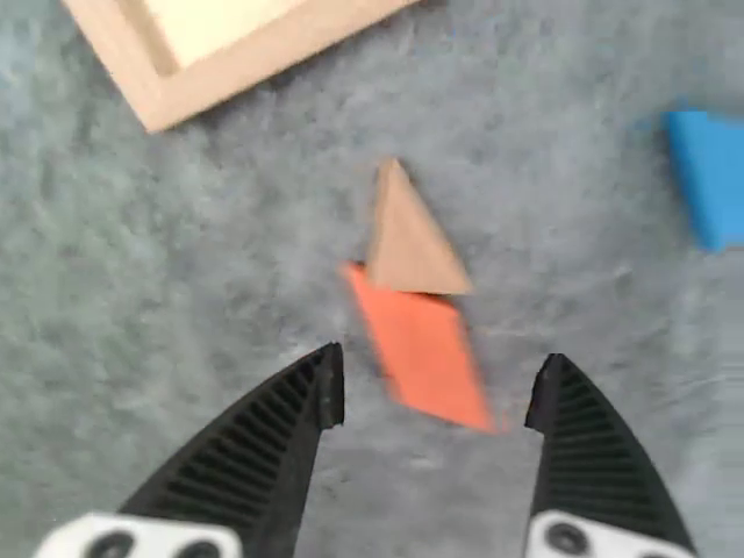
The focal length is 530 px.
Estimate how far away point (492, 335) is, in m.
0.175
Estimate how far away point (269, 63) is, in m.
0.125
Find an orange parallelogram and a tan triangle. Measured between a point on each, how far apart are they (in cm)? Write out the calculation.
Orange parallelogram: pixel (421, 345), depth ≈ 16.5 cm
Tan triangle: pixel (409, 238), depth ≈ 14.7 cm
Difference in the image plane ≈ 3.3 cm
Depth difference = 16.5 - 14.7 = 1.8 cm
Straight-line distance = √(difference in the image plane² + depth difference²) = √(3.3² + 1.8²) = 3.8 cm
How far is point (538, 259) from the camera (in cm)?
16.5
